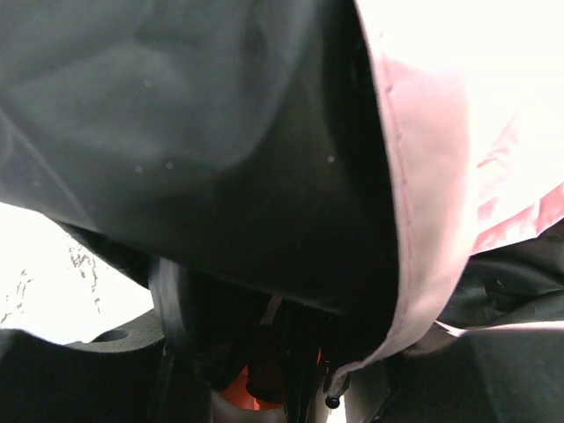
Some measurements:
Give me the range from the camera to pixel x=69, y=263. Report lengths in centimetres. 16.3 cm
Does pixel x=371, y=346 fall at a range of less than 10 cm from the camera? yes
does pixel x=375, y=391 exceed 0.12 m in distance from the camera no
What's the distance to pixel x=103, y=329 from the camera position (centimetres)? 16.4 cm
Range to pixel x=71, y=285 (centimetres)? 16.4 cm
